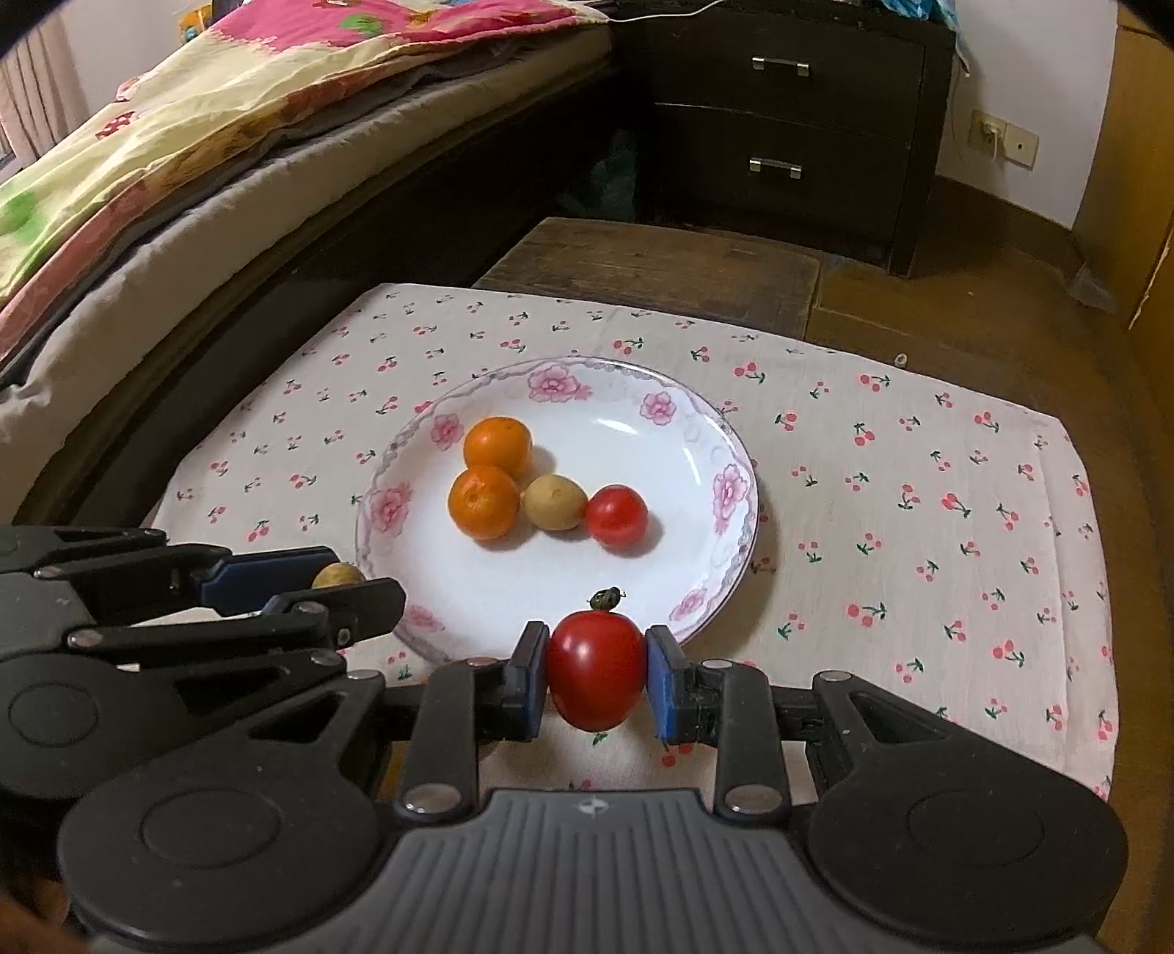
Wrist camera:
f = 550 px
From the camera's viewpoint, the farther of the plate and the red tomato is the plate.
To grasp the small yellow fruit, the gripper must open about 3 cm.
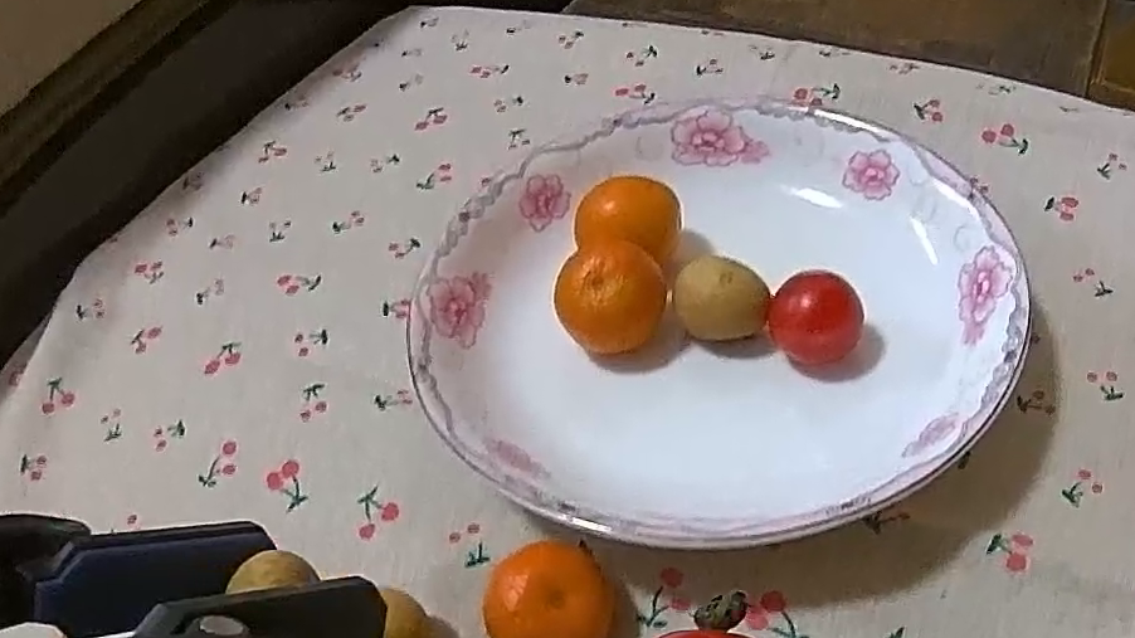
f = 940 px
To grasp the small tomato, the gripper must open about 3 cm.
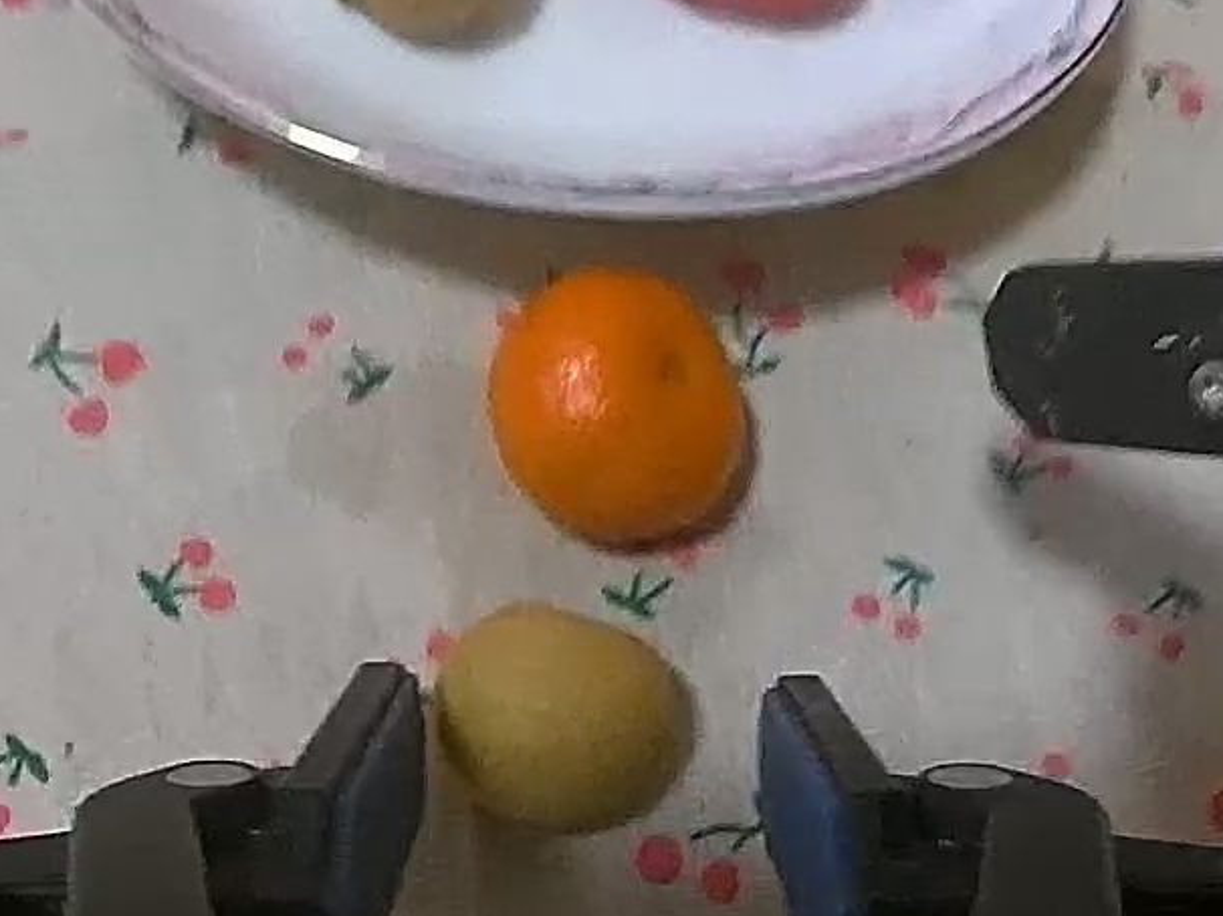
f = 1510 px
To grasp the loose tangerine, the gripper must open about 3 cm.
